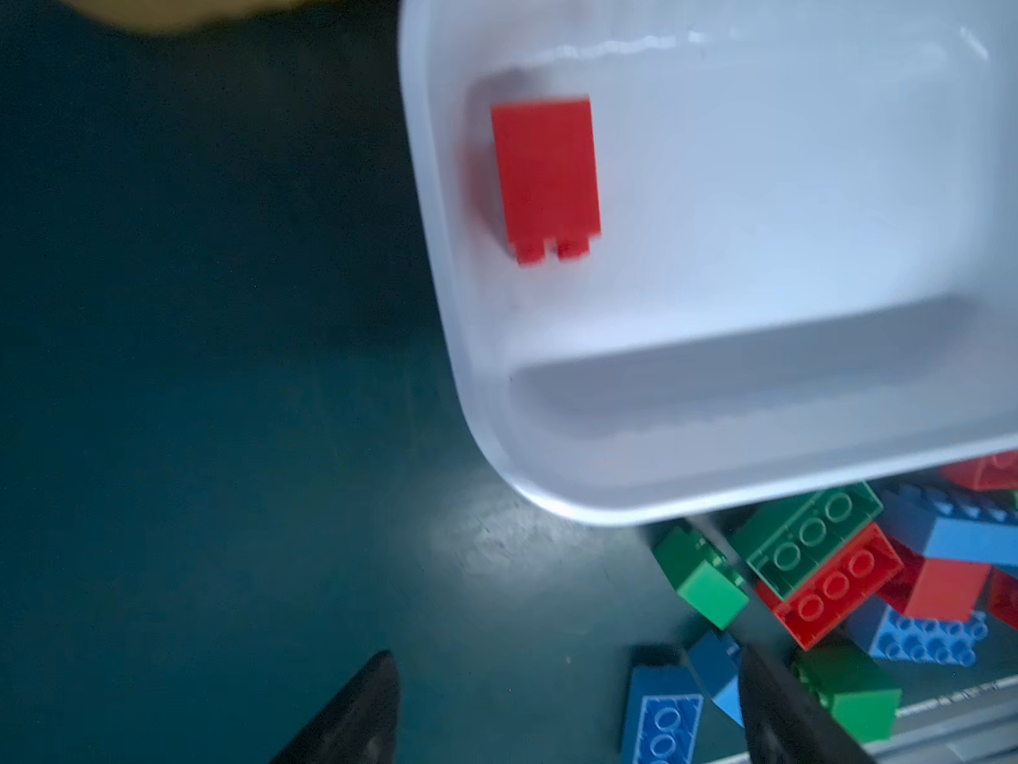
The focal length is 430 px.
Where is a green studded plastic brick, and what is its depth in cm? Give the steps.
Location: (707, 582)
Opposite edges: (681, 596), (722, 555)
Size in pixels = sqrt((722 - 681)^2 + (596 - 555)^2) = 58 px
Physical size ≈ 2.6 cm
Distance = focal length * physical size / size in pixels = 430 * 2.6 / 58 = 19.3 cm
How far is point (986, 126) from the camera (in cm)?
17.5
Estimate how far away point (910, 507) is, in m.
0.215
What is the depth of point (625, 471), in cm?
17.3
